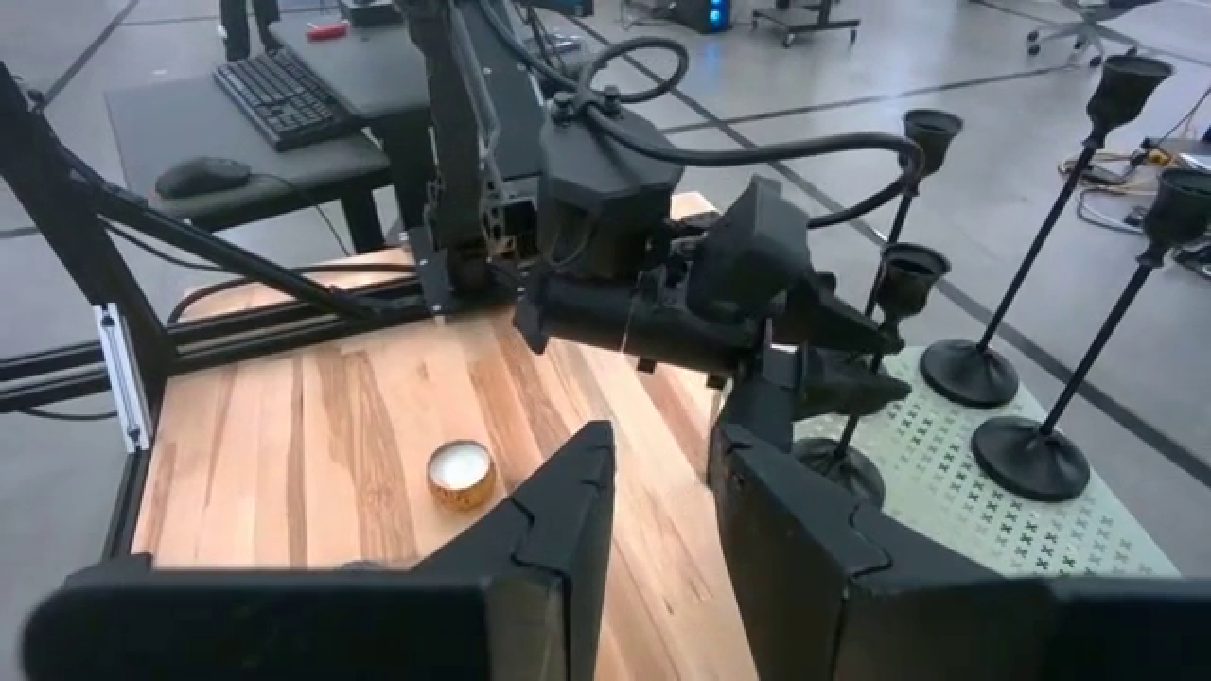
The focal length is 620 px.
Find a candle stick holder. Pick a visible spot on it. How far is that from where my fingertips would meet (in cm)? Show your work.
Where the fingertips would meet: pixel (664, 447), depth ≈ 10.9 cm
Candle stick holder: pixel (969, 375), depth ≈ 46.0 cm
Forward = object depth − fingertip depth = 46.0 − 10.9 = 35.1 cm
Right of the fingertips ≈ 26.4 cm
Down from the fingertips ≈ 0.6 cm
Distance = √(forward² + right² + down²) = √(35.1² + 26.4² + 0.6²) = 43.9 cm
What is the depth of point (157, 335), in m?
0.675
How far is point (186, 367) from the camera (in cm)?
70.4
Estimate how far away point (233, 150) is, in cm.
100.2
